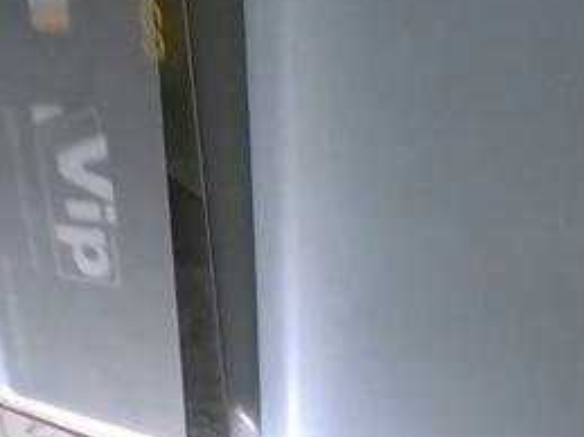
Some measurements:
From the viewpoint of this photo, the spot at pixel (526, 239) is four inches away.
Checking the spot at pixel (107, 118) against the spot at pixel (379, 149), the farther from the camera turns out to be the spot at pixel (107, 118).
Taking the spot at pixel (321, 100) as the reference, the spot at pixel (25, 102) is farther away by one inch.
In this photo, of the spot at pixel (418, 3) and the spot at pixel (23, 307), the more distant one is the spot at pixel (23, 307).
